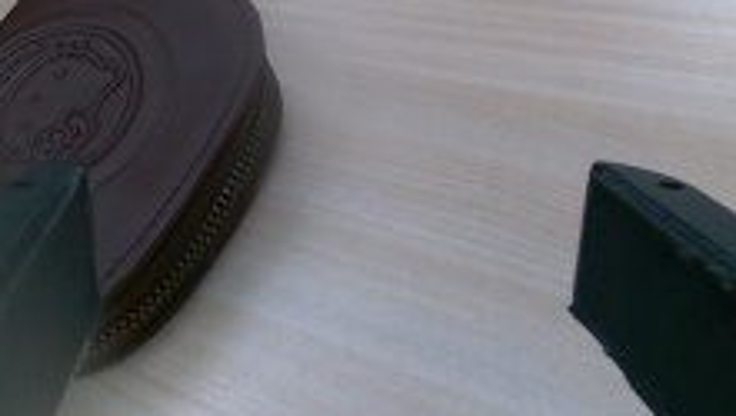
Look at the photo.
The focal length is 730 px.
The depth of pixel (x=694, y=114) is 18.6 centimetres.
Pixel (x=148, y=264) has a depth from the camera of 14.6 centimetres.
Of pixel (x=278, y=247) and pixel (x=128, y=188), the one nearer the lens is pixel (x=128, y=188).
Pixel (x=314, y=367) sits 15.9 centimetres from the camera.
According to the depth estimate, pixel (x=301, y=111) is 19.8 centimetres from the camera.
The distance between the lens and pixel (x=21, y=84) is 17.0 centimetres.
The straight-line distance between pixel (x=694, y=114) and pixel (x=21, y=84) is 16.6 centimetres.
